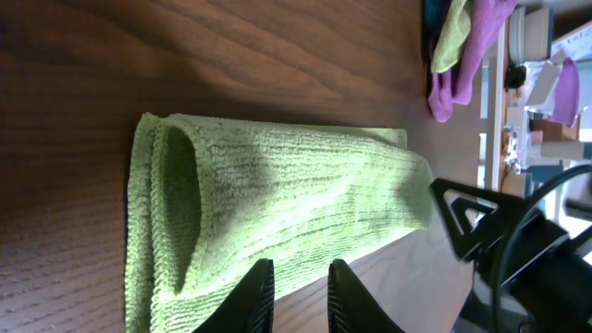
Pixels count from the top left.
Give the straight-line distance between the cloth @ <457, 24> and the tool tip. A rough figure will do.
~38cm
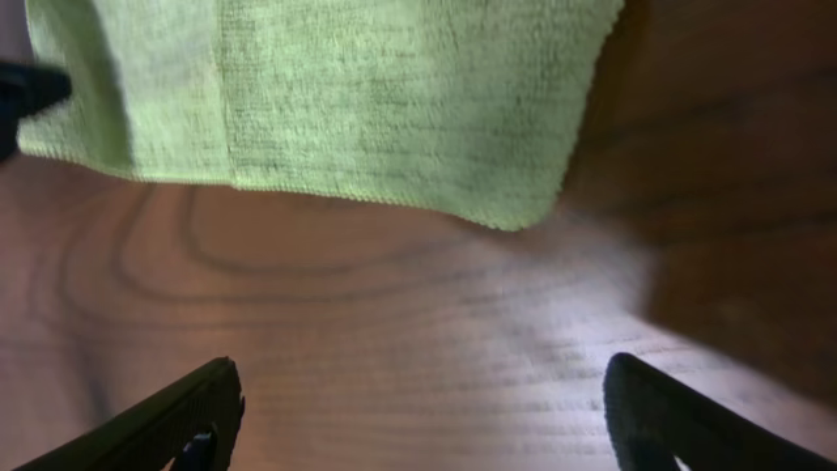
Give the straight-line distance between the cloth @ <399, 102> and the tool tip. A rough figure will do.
~9cm
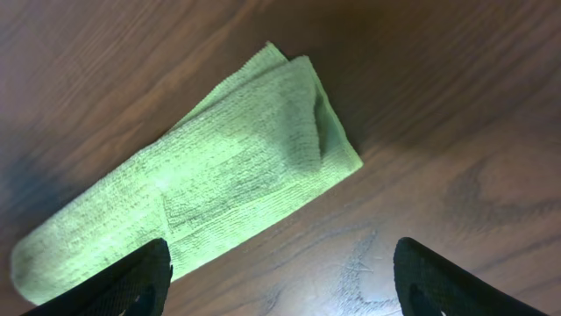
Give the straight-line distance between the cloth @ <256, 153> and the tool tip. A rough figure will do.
~11cm
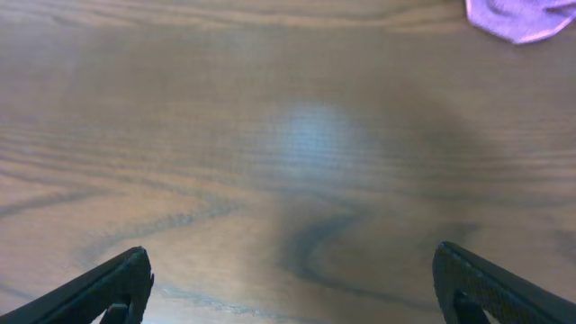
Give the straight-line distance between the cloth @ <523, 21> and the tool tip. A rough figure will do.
~29cm
